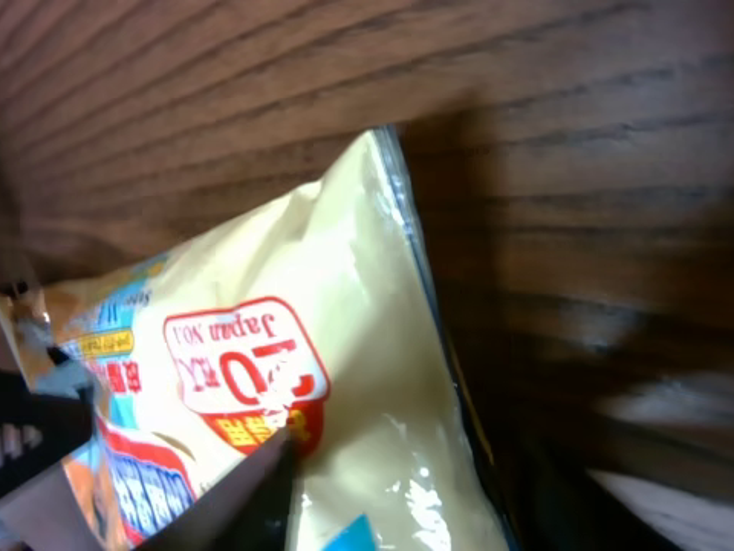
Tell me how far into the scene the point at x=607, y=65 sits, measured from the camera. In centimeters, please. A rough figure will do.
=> Roughly 6 cm
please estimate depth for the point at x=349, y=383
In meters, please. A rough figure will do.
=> Roughly 0.08 m
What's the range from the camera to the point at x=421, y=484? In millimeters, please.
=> Roughly 85 mm
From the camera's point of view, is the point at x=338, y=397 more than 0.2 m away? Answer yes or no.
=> No
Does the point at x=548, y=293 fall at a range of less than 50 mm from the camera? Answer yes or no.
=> No
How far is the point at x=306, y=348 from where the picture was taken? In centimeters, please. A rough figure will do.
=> Roughly 9 cm
